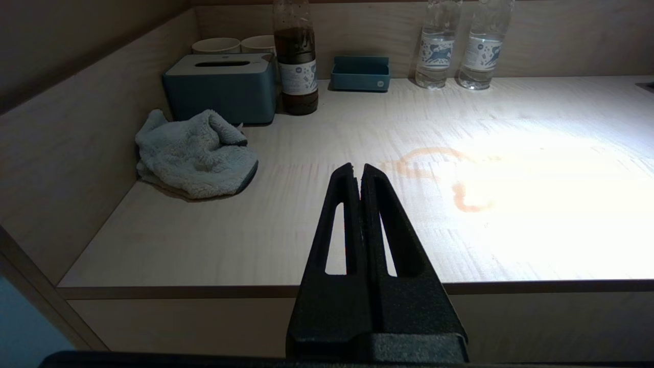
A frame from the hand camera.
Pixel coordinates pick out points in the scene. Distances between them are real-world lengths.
Straight-line distance, the point at column 169, row 92 to the point at column 487, row 242: 0.48 m.
The point at column 487, row 242 has a depth from the camera of 0.35 m.
Straight-line distance, the point at column 458, row 72 to the point at column 326, row 300: 0.72 m.
The distance separating the point at column 77, row 318 and the point at column 581, row 321 is roughly 0.52 m.
